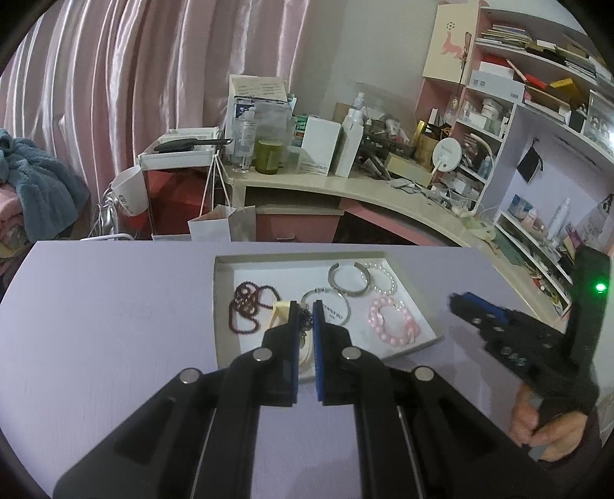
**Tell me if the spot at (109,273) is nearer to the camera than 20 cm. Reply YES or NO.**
NO

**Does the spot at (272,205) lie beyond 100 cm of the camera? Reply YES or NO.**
NO

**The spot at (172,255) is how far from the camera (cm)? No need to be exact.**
around 34 cm

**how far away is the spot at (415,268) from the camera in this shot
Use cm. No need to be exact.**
around 44 cm

